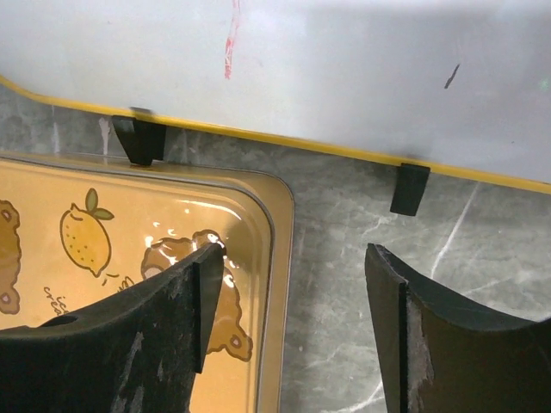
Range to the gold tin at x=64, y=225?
175 mm.
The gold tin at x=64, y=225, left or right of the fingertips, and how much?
Left: 110 mm.
